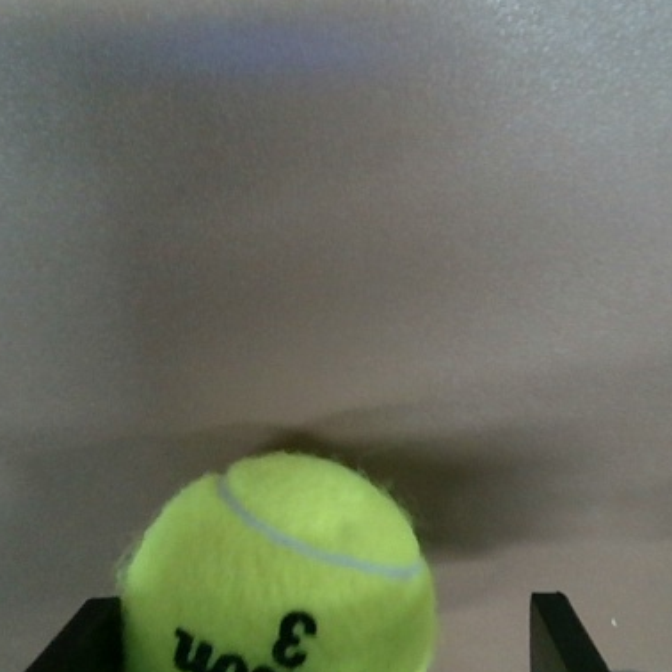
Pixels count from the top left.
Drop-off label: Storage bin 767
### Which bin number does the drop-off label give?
Bin 767

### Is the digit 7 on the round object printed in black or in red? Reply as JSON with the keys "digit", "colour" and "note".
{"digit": 3, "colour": "black", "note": "The printed digit is a 3, not a 7."}

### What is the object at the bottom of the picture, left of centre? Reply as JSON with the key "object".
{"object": "tennis ball"}

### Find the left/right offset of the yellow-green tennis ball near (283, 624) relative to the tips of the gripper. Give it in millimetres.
It comes to 6 millimeters left.

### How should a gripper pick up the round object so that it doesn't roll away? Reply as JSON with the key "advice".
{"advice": "Centre the fingers on opposite sides of its widest part and close them with a gentle, firm squeeze before lifting."}

